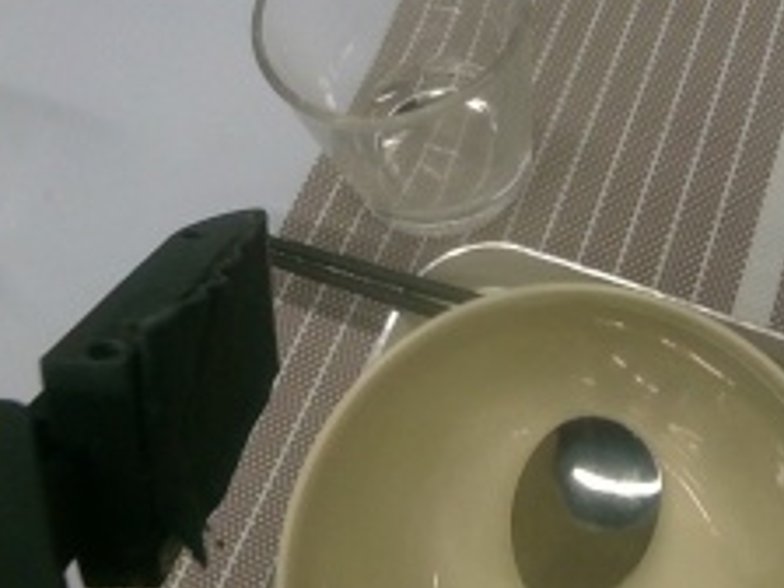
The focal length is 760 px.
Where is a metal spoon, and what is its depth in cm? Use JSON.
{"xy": [589, 491], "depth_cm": 19.1}
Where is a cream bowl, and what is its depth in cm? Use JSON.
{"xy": [540, 355], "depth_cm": 19.0}
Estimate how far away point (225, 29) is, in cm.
30.9
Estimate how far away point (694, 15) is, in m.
0.283
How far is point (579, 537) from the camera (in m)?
0.186
